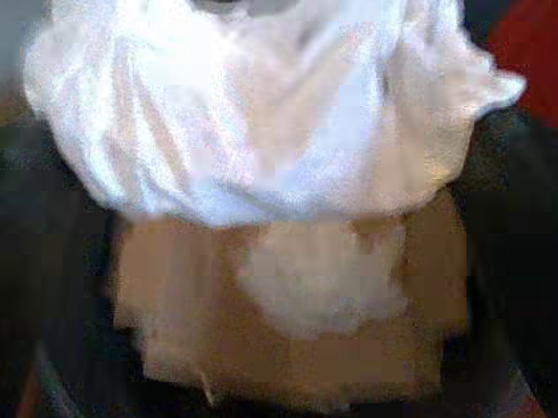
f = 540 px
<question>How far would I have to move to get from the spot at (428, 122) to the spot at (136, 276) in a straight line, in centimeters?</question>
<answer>Straight line: 31.9 cm.</answer>
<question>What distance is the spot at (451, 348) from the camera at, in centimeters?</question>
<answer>I'd estimate 34.2 cm.</answer>
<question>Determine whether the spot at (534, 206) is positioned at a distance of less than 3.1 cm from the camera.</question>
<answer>nope</answer>
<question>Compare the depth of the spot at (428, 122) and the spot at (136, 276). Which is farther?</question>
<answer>The spot at (136, 276) is further away.</answer>
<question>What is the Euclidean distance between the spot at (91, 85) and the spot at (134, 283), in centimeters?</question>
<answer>It comes to 30.6 cm.</answer>
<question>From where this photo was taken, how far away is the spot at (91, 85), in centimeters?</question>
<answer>It's 8.0 cm away.</answer>
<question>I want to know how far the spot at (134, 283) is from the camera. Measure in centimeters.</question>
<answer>Approximately 36.9 cm.</answer>
